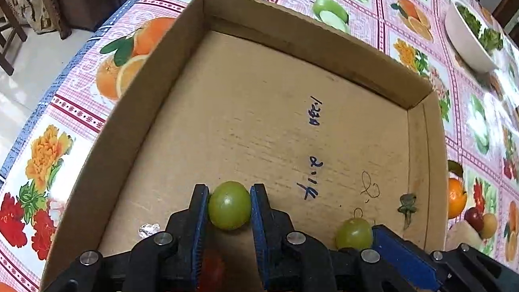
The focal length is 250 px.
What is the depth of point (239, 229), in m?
0.125
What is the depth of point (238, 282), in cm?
11.3
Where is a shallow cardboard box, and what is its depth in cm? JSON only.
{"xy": [145, 89], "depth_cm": 13.2}
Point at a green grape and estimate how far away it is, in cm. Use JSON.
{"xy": [230, 206], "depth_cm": 11.3}
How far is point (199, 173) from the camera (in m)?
0.137
